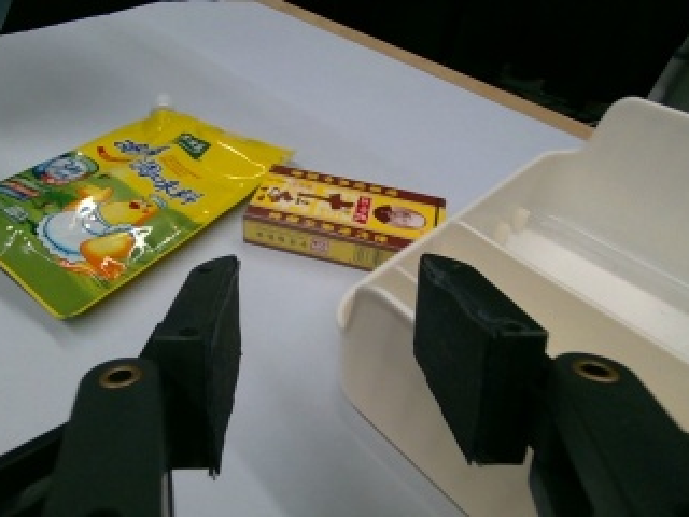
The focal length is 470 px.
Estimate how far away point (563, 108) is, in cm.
189.8
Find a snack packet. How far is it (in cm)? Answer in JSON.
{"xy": [87, 218], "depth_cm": 28.7}
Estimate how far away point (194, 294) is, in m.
0.086
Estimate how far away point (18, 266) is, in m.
0.259
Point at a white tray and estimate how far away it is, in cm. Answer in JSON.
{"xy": [606, 235], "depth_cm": 30.4}
